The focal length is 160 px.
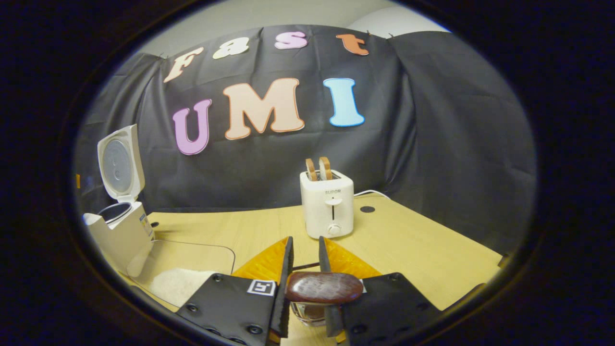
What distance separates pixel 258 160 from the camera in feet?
2.156

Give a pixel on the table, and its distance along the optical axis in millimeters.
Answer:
(423, 250), 244 millimeters

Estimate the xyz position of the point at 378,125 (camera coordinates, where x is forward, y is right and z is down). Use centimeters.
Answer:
(64.8, 34.5, -28.5)

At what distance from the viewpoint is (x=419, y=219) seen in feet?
1.258

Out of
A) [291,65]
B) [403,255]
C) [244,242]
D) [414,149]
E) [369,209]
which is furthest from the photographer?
[414,149]

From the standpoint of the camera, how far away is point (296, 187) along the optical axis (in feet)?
2.267

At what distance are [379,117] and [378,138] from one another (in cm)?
13.0

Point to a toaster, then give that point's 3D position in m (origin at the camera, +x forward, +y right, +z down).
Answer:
(327, 209), at (0.335, 0.047, 0.083)

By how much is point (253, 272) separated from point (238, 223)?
0.484m

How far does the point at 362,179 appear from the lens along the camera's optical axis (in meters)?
0.678

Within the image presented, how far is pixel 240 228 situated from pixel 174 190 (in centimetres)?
54.2

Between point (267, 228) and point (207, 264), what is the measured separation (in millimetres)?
233

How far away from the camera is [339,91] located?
0.637m

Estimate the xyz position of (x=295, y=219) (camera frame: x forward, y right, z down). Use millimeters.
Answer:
(507, -38, 165)

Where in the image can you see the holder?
(307, 313)

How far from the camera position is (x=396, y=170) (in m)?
0.680

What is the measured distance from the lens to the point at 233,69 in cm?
55.1

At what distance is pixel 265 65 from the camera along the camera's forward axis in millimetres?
584

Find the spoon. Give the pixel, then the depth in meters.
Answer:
(323,287), 0.049 meters

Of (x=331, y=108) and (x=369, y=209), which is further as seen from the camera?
(x=331, y=108)

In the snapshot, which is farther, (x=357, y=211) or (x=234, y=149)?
(x=234, y=149)
